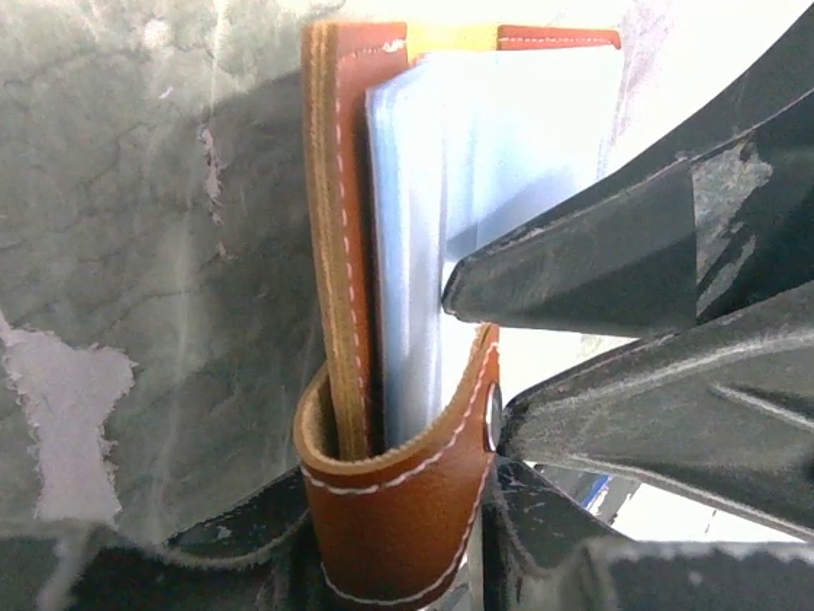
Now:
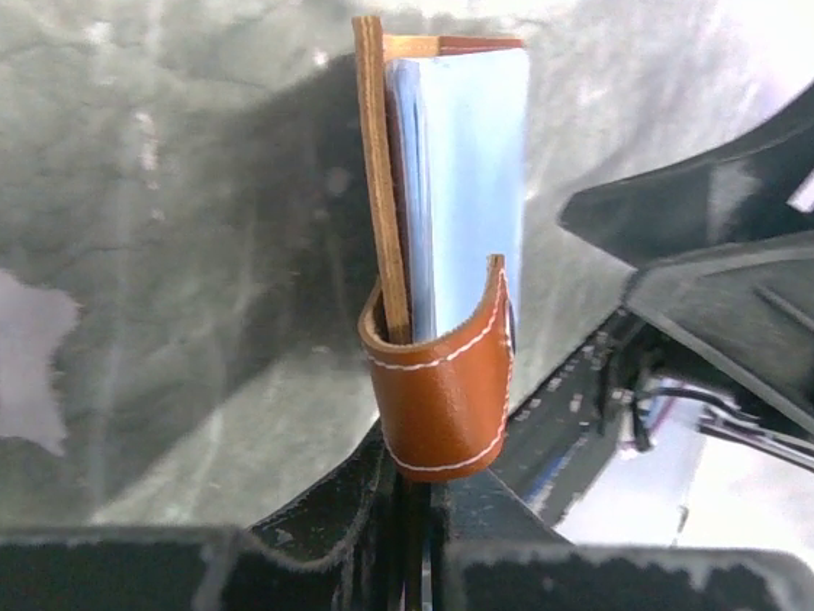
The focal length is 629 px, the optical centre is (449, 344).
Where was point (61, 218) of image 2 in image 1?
[111, 264]
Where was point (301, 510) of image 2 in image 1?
on the gripper
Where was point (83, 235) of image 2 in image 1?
[137, 282]
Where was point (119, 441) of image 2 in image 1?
[178, 508]
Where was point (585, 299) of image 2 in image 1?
hidden
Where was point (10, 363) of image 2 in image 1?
[56, 439]
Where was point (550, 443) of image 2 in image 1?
hidden
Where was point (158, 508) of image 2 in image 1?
hidden
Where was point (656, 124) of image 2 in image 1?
hidden
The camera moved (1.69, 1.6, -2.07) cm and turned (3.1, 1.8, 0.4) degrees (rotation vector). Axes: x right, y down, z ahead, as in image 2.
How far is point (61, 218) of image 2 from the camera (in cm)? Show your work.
Match in image 1: (111, 264)
Lens distortion: small
With the camera's turn undone = (111, 264) rotated by (-3.1, -1.8, -0.4) degrees = (87, 300)
Shift in y = 300 - 218 = 82 px
Pixels from centre = 300 - 344 = -44 px
Depth = (focal length · move down - pixels from centre · move ahead) / shift = (629 · 1.6 - (-44) · (-2.07)) / 82 = (1006.4 - 91.08) / 82 = 915.32 / 82 = 11.2 cm
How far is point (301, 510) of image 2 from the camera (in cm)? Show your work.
Match in image 1: it moves with the camera, so can't triangulate
Estimated depth ≈ 8.6 cm
